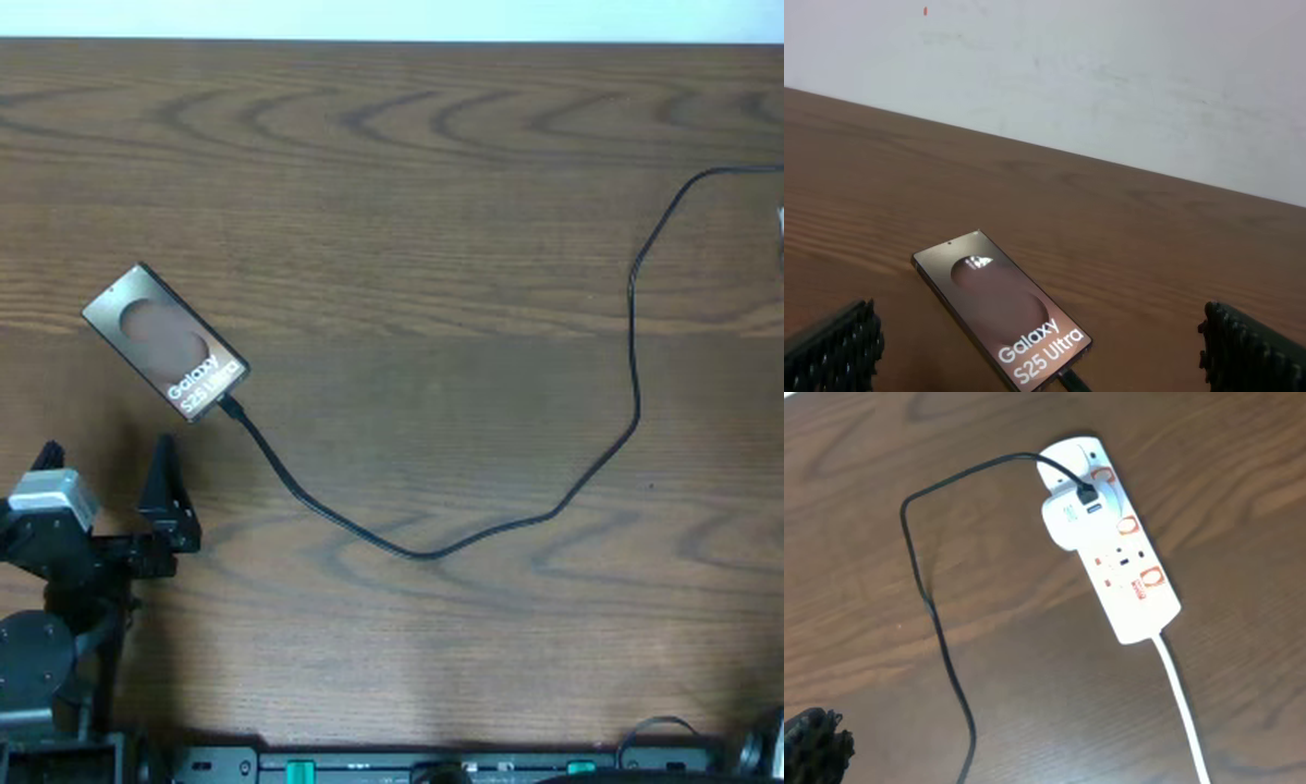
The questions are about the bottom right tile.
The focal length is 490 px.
the white adapter at pixel (1074, 518) offset left or right	0.4 inches to the right
axial distance tip to the white adapter at pixel (1074, 518)	13.6 inches
